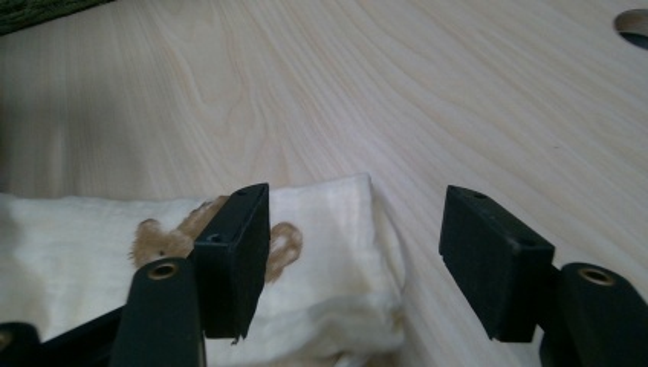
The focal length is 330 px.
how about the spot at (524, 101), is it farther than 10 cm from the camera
Yes

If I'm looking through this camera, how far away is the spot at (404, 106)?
20.1 cm

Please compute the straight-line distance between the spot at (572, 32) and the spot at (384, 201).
18.7 cm

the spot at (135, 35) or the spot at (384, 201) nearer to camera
The spot at (384, 201)

